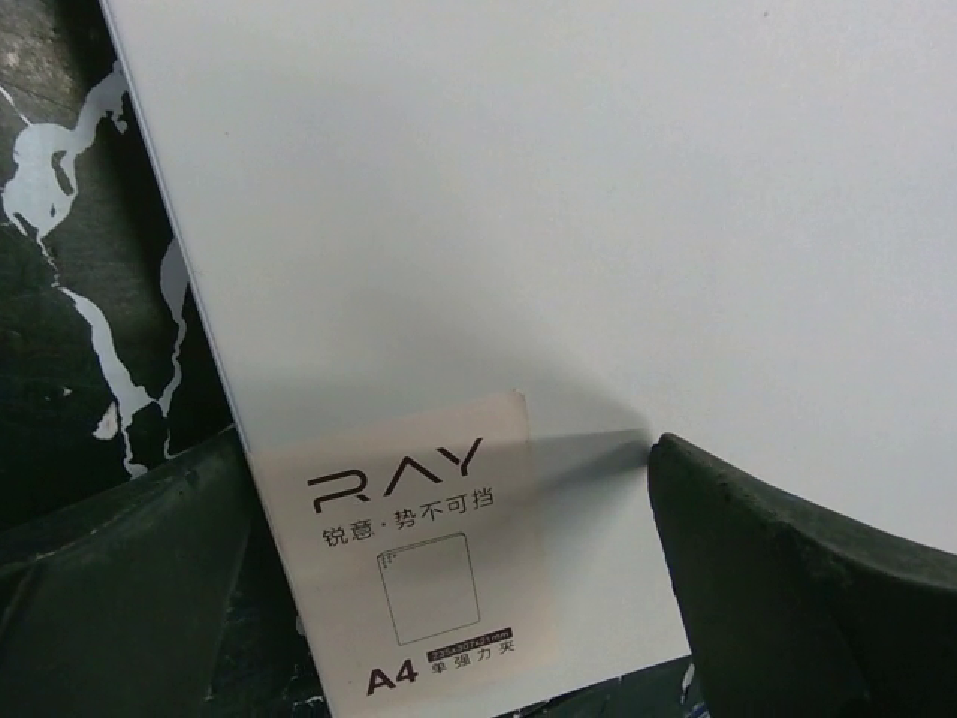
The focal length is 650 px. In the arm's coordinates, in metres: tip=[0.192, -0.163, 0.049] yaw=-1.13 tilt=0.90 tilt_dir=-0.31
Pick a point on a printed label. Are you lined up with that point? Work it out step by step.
Printed label: pixel (402, 497)
Going straight down, the gripper lands at: (453, 442)
Gap right in the image ≈ -0.018 m
Gap up in the image ≈ -0.006 m
Image right, in the arm's axes = (cos(yaw), sin(yaw)) = (cos(-1.13), sin(-1.13)) = (0.427, -0.904)
Image up, in the arm's axes = (-sin(yaw), cos(yaw)) = (0.904, 0.427)
Move = gap right × image right + gap up × image up = -0.018 × (0.427, -0.904) + (-0.006) × (0.904, 0.427) = (-0.013, 0.014) m
Goal = tip + move = (0.192, -0.163) + (-0.013, 0.014) = (0.179, -0.149) m
Distance to move = √((-0.013)² + 0.014²) = 0.019 m
Lined up (within 0.02 m)? 0.019 < 0.02, so yes
